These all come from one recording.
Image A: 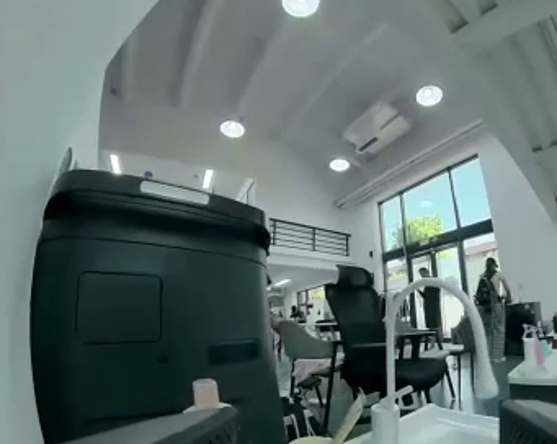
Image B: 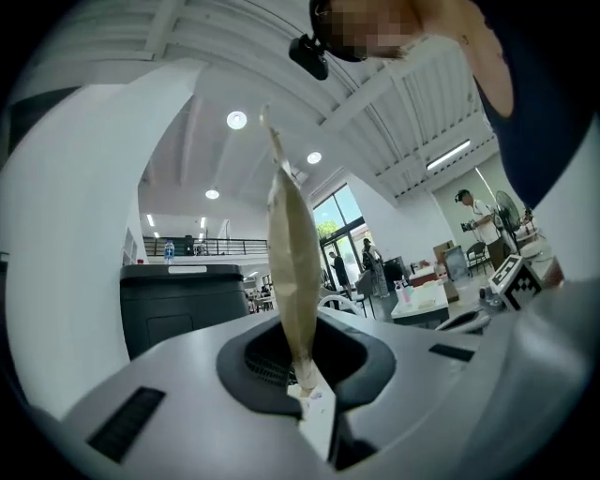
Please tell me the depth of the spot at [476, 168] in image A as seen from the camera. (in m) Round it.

4.3m.

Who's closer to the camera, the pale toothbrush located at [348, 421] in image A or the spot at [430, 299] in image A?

Pretty sure it's the pale toothbrush located at [348, 421] in image A.

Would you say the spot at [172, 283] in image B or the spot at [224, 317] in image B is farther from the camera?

The spot at [224, 317] in image B is further.

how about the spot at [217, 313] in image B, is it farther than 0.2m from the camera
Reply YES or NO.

YES.

